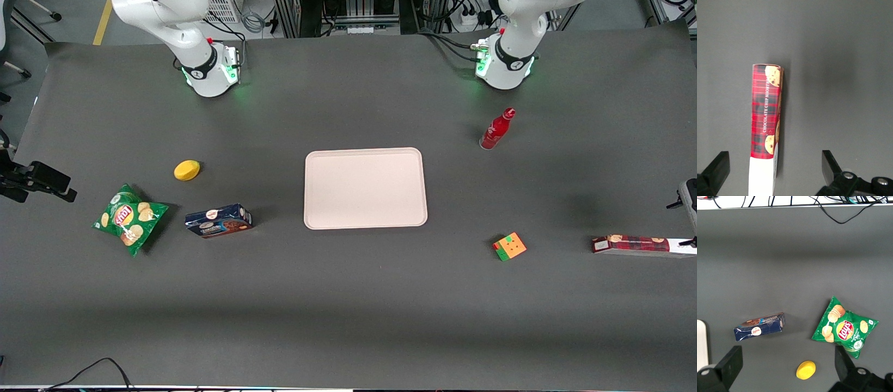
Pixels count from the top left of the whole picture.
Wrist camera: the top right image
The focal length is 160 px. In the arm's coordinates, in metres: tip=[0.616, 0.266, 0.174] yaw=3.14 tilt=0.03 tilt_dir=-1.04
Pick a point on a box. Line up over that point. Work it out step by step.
Box: at (765, 131)
Going straight down, the gripper lands at: (780, 119)
Error right in the picture ≈ -0.020 m
Error up in the picture ≈ -0.005 m
Picture right, in the arm's axes = (cos(yaw), sin(yaw)) = (cos(3.14), sin(3.14)) = (-1.000, 0.002)
Picture up, in the arm's axes = (-sin(yaw), cos(yaw)) = (-0.002, -1.000)
Move = error right × picture right + error up × picture up = -0.020 × (-1.000, 0.002) + (-0.005) × (-0.002, -1.000) = (0.020, 0.005) m
New position = tip + move = (0.616, 0.266) + (0.020, 0.005) = (0.636, 0.271) m
Distance to move = √(0.020² + 0.005²) = 0.021 m
Lined up before moving (within 0.02 m)? 0.021 ≥ 0.02, so no
